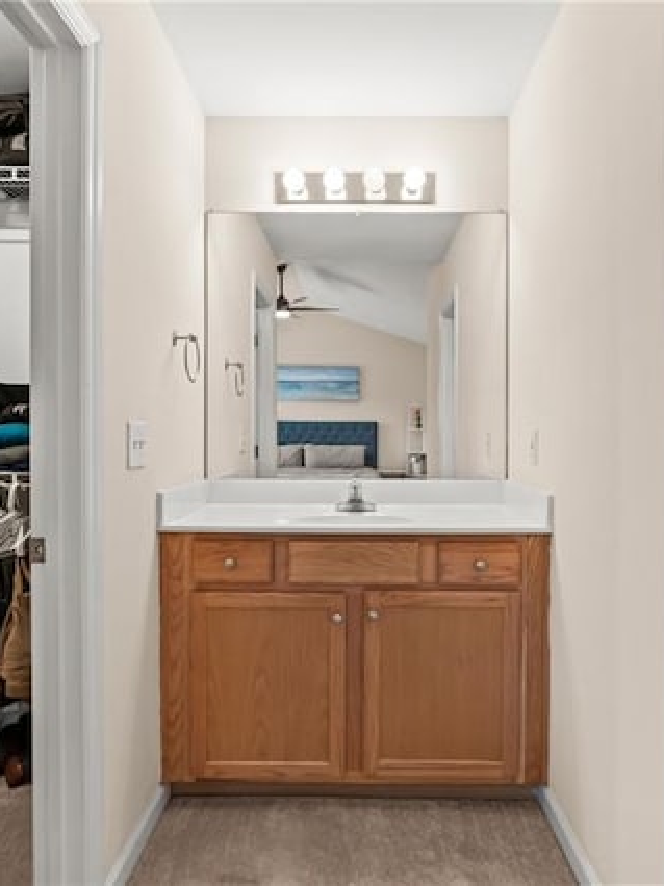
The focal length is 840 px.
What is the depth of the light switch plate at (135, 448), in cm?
224.3
